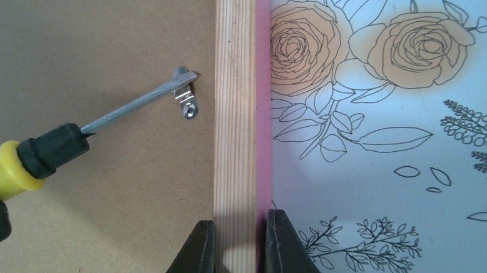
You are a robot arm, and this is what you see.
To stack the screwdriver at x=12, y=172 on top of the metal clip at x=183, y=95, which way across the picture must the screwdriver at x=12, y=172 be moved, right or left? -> right
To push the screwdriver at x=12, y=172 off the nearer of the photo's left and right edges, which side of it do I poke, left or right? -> right
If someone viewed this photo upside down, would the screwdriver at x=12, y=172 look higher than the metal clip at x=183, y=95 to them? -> yes
